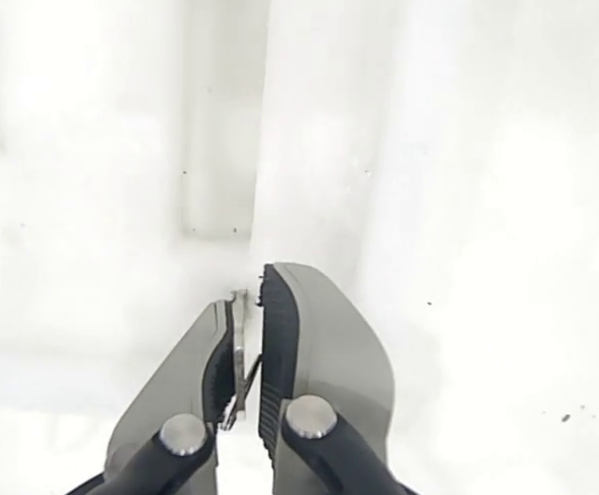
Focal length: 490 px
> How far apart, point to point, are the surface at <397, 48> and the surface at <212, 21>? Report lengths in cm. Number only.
5.0
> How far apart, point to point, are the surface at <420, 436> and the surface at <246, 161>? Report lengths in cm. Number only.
14.4
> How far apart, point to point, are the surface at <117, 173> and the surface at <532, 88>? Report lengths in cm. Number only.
13.7
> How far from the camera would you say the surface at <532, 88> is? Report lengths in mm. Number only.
169
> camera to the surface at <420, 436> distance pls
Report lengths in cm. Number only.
21.0
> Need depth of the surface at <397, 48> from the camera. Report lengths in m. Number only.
0.135
